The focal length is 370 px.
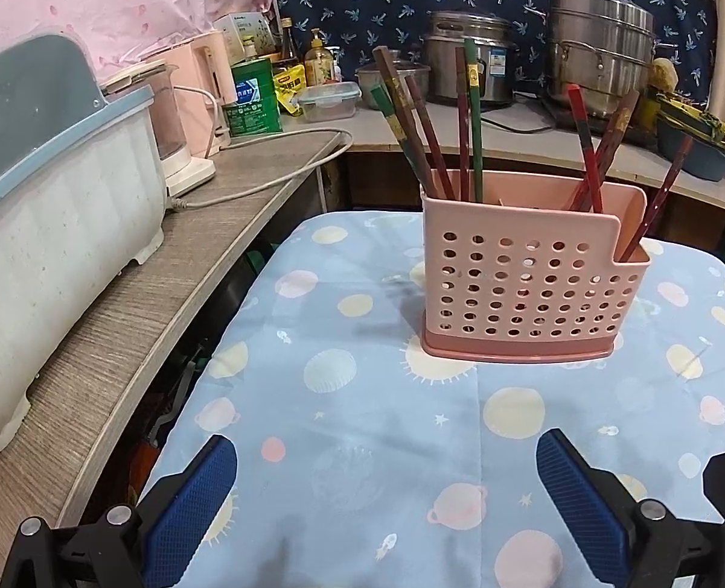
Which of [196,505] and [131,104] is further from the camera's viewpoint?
[131,104]

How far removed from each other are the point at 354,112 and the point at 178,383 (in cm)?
69.3

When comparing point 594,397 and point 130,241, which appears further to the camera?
point 130,241

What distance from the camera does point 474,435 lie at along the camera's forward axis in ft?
0.826

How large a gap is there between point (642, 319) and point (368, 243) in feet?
1.100

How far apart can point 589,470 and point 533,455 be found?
0.183 m

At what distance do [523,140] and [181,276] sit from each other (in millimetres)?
651

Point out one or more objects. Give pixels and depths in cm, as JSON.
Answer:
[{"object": "table", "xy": [358, 477], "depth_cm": 23.9}, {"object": "green tin", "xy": [256, 98], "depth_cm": 67.1}, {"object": "pink perforated utensil holder", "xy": [527, 290], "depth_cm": 25.4}, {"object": "wood-grain counter", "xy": [99, 357], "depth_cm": 27.0}]

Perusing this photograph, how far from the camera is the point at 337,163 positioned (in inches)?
32.56

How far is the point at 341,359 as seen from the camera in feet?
1.060

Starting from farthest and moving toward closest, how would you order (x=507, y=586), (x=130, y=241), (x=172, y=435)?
(x=130, y=241), (x=172, y=435), (x=507, y=586)

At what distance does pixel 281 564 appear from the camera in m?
0.194

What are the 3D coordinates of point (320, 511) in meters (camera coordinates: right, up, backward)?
(-0.031, -0.148, -0.223)

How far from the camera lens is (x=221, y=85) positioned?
0.560m

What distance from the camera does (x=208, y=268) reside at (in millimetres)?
348

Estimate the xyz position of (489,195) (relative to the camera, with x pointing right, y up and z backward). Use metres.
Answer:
(0.098, 0.079, -0.274)

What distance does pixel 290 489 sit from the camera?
0.775ft

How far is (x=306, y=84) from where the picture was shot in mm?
960
